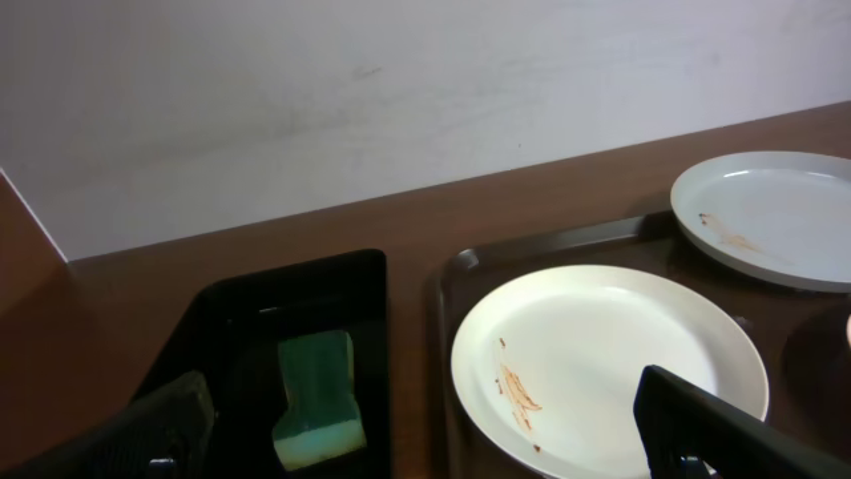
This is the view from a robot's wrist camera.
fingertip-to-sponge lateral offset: 7 cm left
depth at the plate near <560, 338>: 33 cm
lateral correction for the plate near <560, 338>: 10 cm right
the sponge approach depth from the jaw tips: 11 cm
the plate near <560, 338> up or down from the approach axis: down
